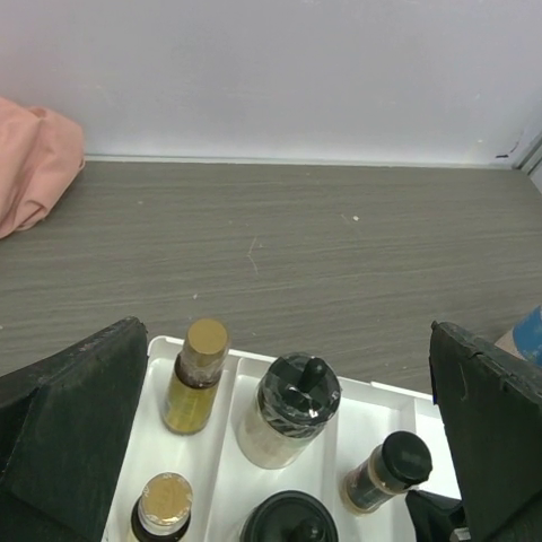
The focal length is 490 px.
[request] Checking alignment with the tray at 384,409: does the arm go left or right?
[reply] right
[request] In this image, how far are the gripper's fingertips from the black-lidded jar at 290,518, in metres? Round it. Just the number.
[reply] 0.22
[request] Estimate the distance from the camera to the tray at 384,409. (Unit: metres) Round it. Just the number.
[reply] 0.51
